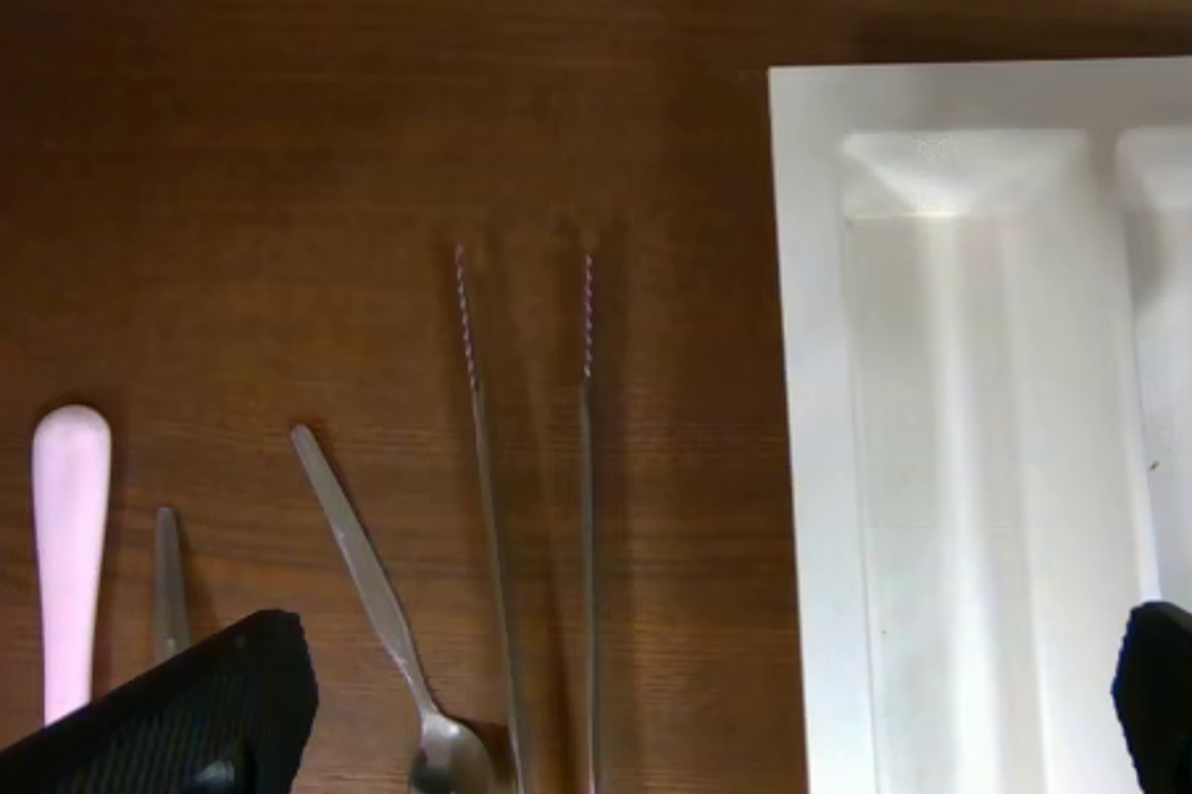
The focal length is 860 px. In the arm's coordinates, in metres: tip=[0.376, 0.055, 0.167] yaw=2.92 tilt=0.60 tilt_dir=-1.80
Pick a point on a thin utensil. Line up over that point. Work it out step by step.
Thin utensil: at (474, 379)
Where the gripper would land: (715, 538)
Offset right in the image ~ -0.077 m
Offset up in the image ~ 0.049 m
Image right, in the arm's axes = (cos(yaw), sin(yaw)) = (cos(2.92), sin(2.92)) = (-0.976, 0.220)
Image up, in the arm's axes = (-sin(yaw), cos(yaw)) = (-0.220, -0.976)
Move = offset right * image right + offset up * image up = -0.077 * (-0.976, 0.220) + 0.049 * (-0.220, -0.976) = (0.064, -0.065) m
New position = tip + move = (0.376, 0.055) + (0.064, -0.065) = (0.440, -0.010) m
Distance to move = sqrt(0.064**2 + (-0.065)**2) = 0.091 m
Lined up before moving (within 0.02 m)? 0.091 >= 0.02, so no
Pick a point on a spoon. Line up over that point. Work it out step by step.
Spoon: at (469, 774)
Where the gripper would land: (715, 538)
Offset right in the image ~ -0.073 m
Offset up in the image ~ -0.070 m
Image right, in the arm's axes = (cos(yaw), sin(yaw)) = (cos(2.92), sin(2.92)) = (-0.976, 0.220)
Image up, in the arm's axes = (-sin(yaw), cos(yaw)) = (-0.220, -0.976)
Move = offset right * image right + offset up * image up = -0.073 * (-0.976, 0.220) + (-0.070) * (-0.220, -0.976) = (0.087, 0.052) m
New position = tip + move = (0.376, 0.055) + (0.087, 0.052) = (0.463, 0.107) m
Distance to move = sqrt(0.087**2 + 0.052**2) = 0.101 m
Lined up before moving (within 0.02 m)? 0.101 >= 0.02, so no
